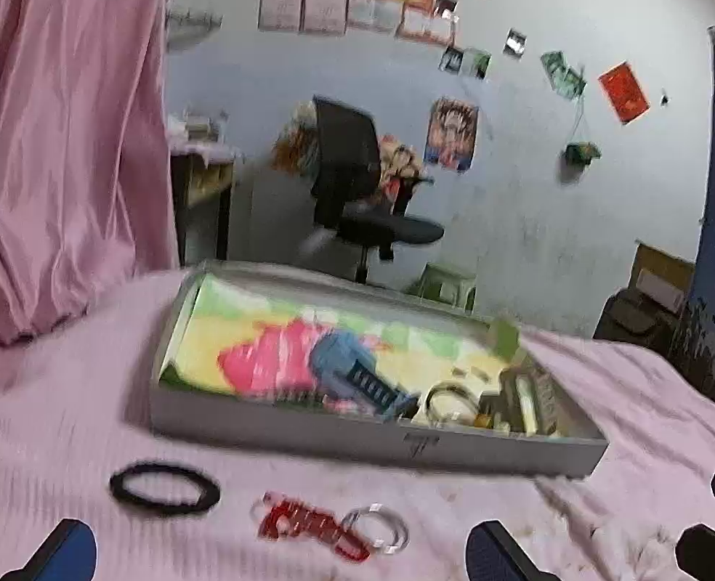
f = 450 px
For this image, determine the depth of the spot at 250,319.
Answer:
1.3ft.
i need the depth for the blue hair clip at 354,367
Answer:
0.9ft.
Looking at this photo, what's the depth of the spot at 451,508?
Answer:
0.8ft.
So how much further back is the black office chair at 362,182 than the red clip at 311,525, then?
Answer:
5.3ft.
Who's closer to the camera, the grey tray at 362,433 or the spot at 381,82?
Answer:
The grey tray at 362,433.
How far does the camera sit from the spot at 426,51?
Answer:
6.5ft.
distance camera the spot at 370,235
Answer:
5.7ft.
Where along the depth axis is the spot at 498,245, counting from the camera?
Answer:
7.6ft.
